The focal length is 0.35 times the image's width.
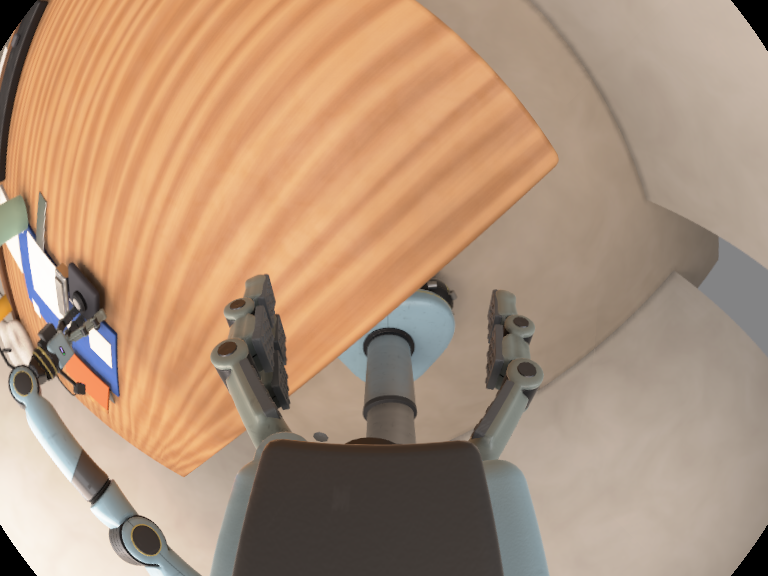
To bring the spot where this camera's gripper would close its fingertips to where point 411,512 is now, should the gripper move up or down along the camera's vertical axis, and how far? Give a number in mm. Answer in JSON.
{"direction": "down", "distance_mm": 16}

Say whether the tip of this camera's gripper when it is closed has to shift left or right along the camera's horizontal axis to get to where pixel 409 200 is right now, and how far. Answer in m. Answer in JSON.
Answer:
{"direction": "right", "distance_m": 0.027}

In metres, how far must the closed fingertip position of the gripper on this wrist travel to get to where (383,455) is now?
0.12

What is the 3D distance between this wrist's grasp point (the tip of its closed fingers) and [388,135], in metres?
0.18

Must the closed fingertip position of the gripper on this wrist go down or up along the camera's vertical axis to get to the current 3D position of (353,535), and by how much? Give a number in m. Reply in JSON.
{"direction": "down", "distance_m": 0.018}

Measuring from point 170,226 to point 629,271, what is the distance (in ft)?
6.27

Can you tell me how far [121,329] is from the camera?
379 millimetres

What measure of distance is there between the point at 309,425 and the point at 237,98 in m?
2.03

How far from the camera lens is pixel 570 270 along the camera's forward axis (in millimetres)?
1131

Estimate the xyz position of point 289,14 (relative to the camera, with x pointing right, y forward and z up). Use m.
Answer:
(-0.096, 0.163, 0.278)

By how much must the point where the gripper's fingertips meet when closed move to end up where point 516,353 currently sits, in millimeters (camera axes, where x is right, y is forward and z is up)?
(54, -48, -16)

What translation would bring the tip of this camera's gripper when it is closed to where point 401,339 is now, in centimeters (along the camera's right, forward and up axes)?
(6.3, 81.0, -17.4)

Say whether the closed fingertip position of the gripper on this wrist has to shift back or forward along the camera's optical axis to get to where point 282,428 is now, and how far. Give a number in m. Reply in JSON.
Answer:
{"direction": "back", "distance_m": 0.082}

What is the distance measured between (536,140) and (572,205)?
3.338 feet

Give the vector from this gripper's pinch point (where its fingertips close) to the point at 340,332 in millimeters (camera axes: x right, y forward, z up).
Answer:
(-58, 216, -50)

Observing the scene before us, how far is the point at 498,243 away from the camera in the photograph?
1.07 meters

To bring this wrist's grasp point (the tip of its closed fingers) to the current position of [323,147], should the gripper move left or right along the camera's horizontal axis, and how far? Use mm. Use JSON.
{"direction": "left", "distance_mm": 60}

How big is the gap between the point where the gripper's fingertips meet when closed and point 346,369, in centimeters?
139.3

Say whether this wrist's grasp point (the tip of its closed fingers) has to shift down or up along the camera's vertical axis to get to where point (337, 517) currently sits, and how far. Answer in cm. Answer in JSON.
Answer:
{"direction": "down", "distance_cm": 1.7}

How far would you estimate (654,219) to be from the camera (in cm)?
95.4
